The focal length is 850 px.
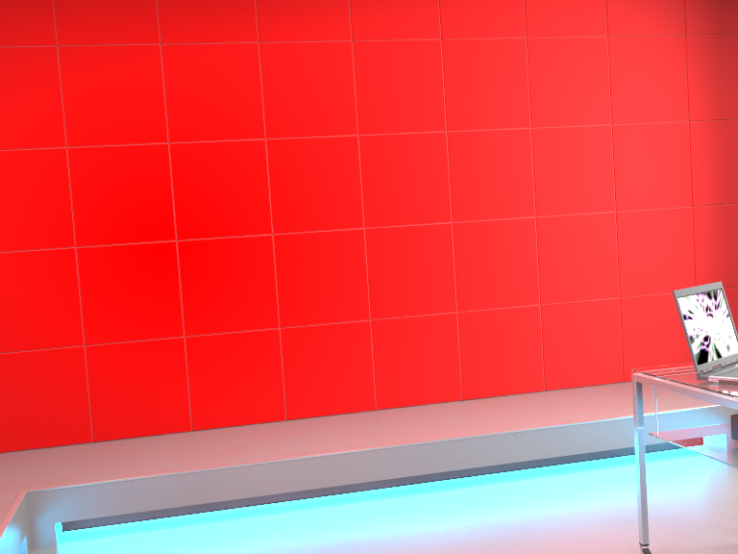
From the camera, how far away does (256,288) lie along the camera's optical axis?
449cm

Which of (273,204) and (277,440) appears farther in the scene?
(273,204)

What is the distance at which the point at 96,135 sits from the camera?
4277mm

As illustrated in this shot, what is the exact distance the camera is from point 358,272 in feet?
15.2

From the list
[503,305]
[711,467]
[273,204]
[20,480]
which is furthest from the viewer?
[503,305]

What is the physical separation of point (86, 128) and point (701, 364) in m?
3.10

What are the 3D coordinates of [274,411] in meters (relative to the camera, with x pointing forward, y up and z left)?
(4.54, -0.72, 0.51)

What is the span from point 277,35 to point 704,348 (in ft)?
9.10

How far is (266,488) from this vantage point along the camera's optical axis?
3.73 m

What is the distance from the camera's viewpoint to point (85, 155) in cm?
427

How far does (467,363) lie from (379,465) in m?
1.13

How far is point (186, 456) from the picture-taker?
3.92m

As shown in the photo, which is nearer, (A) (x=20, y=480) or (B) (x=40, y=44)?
(A) (x=20, y=480)

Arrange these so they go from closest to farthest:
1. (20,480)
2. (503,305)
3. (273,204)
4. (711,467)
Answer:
(20,480)
(711,467)
(273,204)
(503,305)

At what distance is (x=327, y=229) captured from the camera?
4.57 meters

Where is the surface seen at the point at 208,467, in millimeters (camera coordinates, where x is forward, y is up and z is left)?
(3675, -829, 700)

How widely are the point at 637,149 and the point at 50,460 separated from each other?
142 inches

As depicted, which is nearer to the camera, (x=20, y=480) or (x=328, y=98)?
(x=20, y=480)

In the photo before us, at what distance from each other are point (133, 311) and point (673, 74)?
3.35 meters

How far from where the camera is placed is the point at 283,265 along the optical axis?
14.8ft

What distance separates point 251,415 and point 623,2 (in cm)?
313

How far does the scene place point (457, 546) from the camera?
3.26 m

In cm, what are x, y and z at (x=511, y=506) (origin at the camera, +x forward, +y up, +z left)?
(369, -99, -62)
